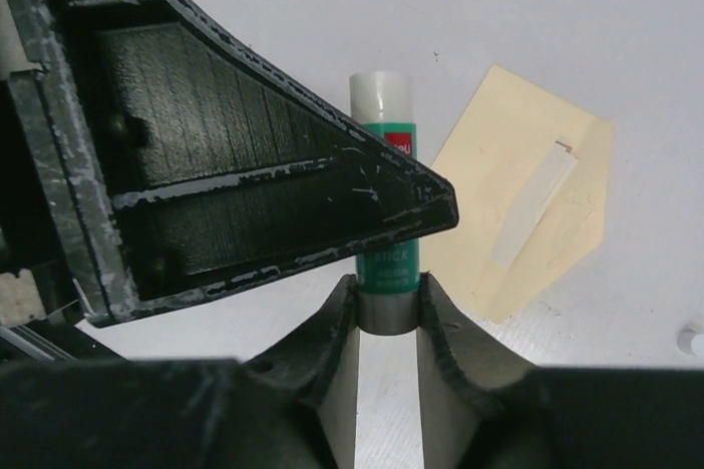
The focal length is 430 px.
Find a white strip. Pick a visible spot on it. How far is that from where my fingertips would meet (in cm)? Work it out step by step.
Where the fingertips would meet: at (390, 284), depth ≈ 14.9 cm
White strip: at (535, 203), depth ≈ 40.4 cm
Forward = object depth − fingertip depth = 40.4 − 14.9 = 25.5 cm
Right of the fingertips ≈ 13.3 cm
Down from the fingertips ≈ -4.4 cm
Total distance = √(forward² + right² + down²) = √(25.5² + 13.3² + (-4.4)²) = 29.1 cm
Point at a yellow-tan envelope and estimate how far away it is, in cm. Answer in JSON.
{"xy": [509, 188], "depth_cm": 40.8}
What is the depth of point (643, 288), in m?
0.39
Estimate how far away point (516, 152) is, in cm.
41.3
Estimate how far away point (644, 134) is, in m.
0.41
